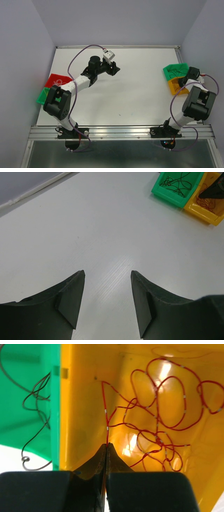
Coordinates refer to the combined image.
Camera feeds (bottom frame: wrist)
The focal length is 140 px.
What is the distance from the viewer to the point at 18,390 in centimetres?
17.8

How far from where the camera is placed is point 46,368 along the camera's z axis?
0.637 ft

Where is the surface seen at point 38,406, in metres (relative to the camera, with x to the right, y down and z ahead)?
(-0.114, -0.034, 0.210)

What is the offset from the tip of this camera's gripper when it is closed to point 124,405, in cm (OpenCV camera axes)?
(1.9, -4.8, 1.8)

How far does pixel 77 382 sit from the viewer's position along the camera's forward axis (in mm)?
103

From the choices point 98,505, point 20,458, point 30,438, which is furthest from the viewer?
point 20,458

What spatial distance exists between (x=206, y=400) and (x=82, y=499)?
14.0cm

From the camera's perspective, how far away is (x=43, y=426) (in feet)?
0.766

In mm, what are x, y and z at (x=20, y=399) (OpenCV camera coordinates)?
(-124, -40, 184)

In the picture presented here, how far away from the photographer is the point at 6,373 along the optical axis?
0.524 feet

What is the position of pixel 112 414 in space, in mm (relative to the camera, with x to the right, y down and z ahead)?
(-1, -19, 176)

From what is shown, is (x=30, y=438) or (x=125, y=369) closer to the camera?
(x=125, y=369)

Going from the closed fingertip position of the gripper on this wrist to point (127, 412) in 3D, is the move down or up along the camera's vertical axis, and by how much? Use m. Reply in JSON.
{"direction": "up", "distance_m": 0.039}

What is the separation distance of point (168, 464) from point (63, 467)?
0.119 metres

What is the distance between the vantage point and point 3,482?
33 mm

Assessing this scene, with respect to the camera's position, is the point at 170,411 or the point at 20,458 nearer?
the point at 170,411

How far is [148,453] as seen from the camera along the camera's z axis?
173mm

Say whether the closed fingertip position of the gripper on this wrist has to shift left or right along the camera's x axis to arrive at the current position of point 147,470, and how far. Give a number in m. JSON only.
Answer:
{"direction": "right", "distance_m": 0.051}

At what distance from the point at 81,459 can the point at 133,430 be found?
71 millimetres

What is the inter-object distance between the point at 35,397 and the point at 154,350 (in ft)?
0.562

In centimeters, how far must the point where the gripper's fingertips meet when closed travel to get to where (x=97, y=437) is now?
2.1

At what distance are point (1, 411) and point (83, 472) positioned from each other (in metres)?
0.163

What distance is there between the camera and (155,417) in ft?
0.513

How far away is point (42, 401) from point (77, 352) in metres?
0.147

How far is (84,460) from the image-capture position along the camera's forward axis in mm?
153

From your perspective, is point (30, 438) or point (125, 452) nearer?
point (125, 452)

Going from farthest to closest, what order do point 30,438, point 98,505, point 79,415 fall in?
1. point 30,438
2. point 79,415
3. point 98,505
